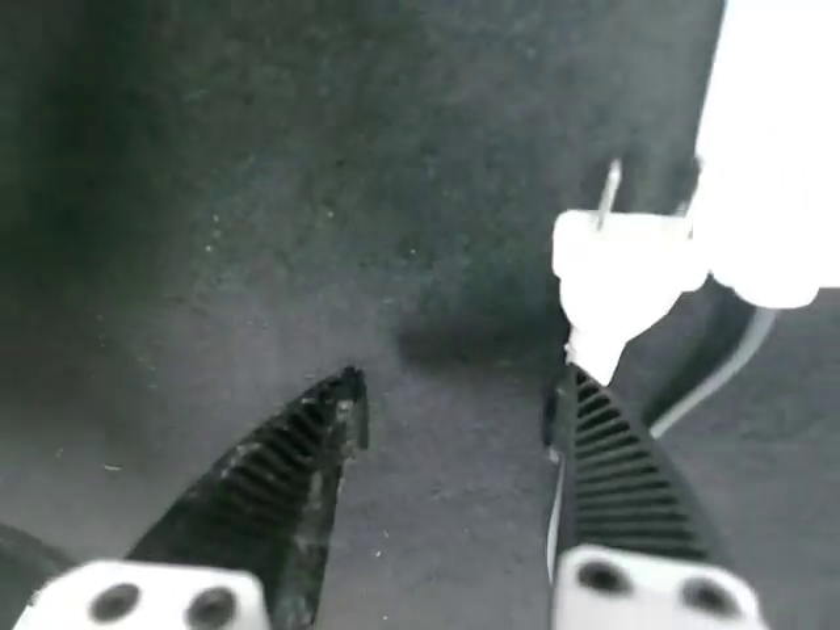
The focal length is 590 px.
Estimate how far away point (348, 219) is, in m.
0.11
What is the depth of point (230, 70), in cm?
9.6
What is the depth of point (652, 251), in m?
0.10
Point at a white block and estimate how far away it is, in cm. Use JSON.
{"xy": [775, 143], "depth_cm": 8.7}
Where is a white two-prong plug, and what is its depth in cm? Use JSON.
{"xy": [618, 278], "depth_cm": 10.3}
